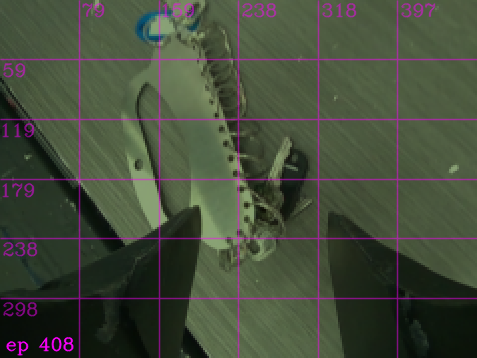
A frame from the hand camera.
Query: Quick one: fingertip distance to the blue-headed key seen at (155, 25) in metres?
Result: 0.18
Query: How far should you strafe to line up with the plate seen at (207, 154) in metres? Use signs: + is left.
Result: 0.04
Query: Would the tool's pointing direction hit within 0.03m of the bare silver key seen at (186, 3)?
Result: no
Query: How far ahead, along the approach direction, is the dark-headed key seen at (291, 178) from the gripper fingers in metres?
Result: 0.06
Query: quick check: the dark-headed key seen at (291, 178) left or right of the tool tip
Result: right
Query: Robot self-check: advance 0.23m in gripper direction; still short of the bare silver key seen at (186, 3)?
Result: no
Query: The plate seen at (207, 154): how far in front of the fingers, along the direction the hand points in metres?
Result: 0.08
